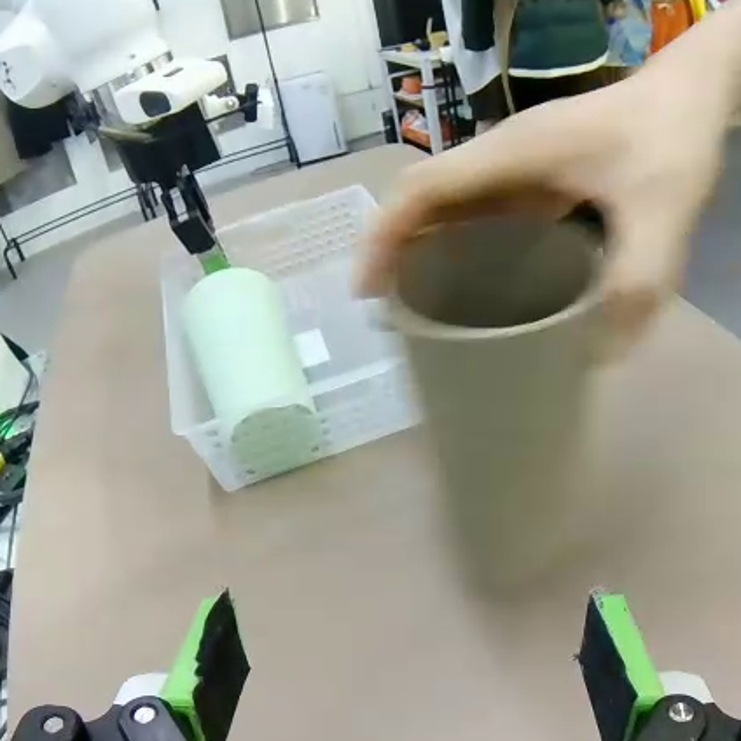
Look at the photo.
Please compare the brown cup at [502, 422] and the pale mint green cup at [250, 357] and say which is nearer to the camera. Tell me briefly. The brown cup is nearer the lens.
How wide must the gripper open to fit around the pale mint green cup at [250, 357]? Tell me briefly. 7.0 centimeters, roughly.
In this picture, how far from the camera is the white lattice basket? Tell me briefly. That's 61.6 centimeters.
